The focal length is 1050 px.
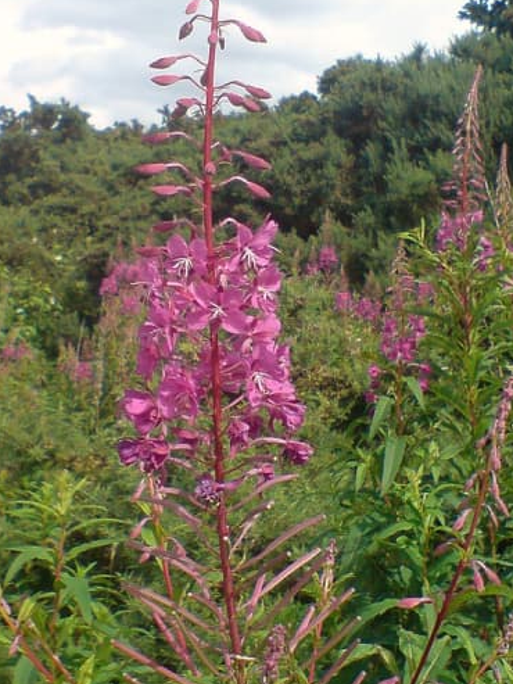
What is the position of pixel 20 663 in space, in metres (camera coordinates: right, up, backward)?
(-0.63, -0.85, -2.76)

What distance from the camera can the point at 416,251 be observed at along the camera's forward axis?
4.34 m

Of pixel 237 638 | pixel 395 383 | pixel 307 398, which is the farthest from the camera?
pixel 307 398

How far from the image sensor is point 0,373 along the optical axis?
7250mm

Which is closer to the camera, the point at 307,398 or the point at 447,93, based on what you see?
the point at 307,398

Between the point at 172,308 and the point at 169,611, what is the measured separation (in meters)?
0.56

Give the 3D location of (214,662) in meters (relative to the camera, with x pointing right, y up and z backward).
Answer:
(-0.09, -0.69, -2.25)

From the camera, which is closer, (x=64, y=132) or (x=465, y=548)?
(x=465, y=548)

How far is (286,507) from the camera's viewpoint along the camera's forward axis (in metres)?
4.03

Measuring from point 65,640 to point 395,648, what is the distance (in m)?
0.95

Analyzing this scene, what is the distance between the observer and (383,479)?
3.45 meters

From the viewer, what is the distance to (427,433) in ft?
13.2

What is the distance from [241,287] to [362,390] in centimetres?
379

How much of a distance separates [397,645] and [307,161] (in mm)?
10501

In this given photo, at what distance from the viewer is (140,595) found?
1.89 meters

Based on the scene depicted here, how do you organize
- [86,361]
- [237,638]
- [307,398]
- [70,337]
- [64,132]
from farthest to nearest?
[64,132], [70,337], [86,361], [307,398], [237,638]

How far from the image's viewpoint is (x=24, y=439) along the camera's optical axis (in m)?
4.85

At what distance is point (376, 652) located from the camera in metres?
2.96

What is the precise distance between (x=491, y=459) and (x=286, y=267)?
8334mm

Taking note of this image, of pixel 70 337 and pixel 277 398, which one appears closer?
pixel 277 398

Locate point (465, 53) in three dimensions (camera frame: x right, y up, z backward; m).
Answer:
(2.79, 3.86, -14.08)

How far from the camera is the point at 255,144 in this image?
13.9 meters

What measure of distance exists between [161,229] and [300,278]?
23.8 feet
